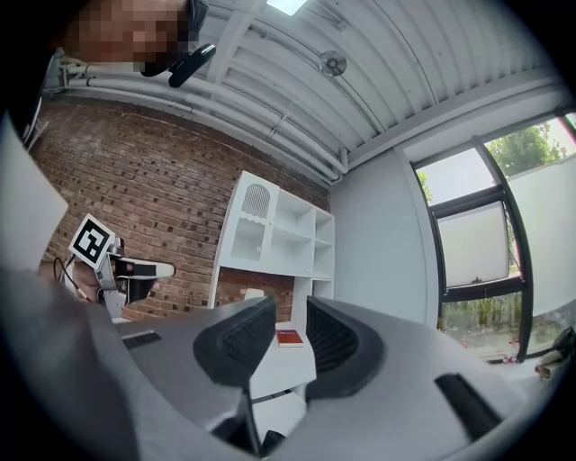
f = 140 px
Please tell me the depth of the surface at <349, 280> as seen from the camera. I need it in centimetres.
About 136.2 cm from the camera.
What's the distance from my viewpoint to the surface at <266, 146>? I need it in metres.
Its depth is about 1.438 m.
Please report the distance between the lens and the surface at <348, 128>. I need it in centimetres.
It's roughly 139.0 cm from the lens.
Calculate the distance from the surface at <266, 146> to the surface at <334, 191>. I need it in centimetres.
It comes to 113.9 cm.
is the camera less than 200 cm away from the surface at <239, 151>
yes
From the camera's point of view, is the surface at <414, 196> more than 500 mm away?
yes
